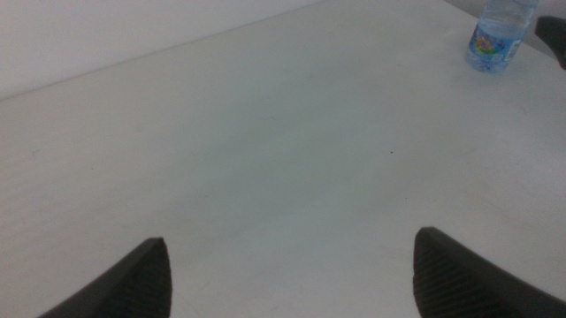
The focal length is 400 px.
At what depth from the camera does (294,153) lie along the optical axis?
48.4 cm

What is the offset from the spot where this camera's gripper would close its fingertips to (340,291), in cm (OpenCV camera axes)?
(4.8, 9.0, 24.3)

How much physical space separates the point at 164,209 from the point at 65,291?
0.378ft

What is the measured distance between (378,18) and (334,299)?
0.541 metres

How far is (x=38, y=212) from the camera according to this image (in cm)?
42.1

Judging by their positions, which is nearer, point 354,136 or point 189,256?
point 189,256

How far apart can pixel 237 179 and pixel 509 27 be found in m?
0.408

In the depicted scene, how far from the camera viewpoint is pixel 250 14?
65.5 centimetres

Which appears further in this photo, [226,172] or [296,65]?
[296,65]

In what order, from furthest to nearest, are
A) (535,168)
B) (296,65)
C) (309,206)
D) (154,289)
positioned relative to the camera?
(296,65), (535,168), (309,206), (154,289)

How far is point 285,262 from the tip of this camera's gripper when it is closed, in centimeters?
27.2

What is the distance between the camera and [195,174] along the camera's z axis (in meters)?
0.460

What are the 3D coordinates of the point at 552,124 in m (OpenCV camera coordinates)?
(0.347, -0.043, 0.518)

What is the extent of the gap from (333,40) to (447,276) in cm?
61.5

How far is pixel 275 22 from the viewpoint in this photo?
70.5 cm

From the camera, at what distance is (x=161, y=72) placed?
0.597 m

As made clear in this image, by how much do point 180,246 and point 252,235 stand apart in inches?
2.78

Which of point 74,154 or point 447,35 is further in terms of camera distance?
point 447,35

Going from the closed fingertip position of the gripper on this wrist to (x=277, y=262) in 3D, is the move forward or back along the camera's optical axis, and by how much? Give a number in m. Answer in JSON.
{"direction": "forward", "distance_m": 0.263}

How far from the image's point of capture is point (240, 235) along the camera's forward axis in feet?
1.322

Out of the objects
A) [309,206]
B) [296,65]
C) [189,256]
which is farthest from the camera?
[296,65]

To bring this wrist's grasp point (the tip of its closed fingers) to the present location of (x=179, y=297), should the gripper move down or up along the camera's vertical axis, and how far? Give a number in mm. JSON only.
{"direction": "down", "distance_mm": 92}

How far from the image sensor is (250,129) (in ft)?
1.689

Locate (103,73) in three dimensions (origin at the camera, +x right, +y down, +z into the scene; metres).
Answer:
(-0.264, -0.125, 0.591)

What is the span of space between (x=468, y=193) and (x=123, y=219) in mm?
370

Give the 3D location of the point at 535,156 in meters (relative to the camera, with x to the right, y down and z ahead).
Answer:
(0.302, -0.002, 0.481)

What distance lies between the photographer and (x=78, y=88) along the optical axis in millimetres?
566
